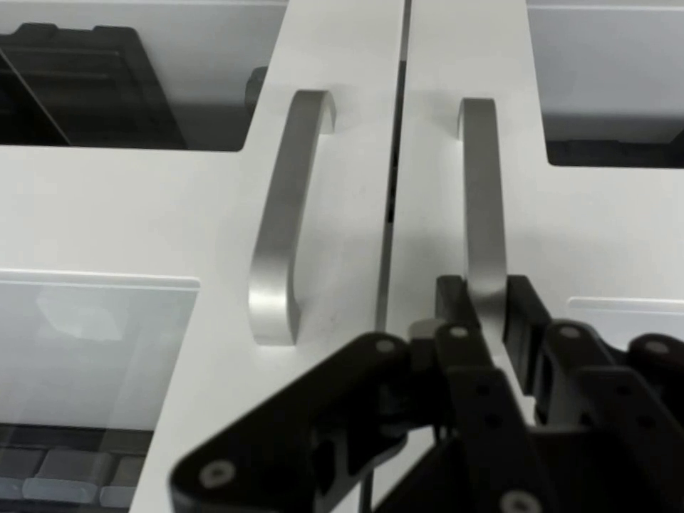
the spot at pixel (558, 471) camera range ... 8.3 cm.
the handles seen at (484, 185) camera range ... 17.8 cm.
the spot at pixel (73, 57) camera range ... 42.9 cm.
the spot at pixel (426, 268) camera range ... 18.9 cm.
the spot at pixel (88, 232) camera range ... 21.4 cm.
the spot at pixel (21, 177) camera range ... 23.3 cm.
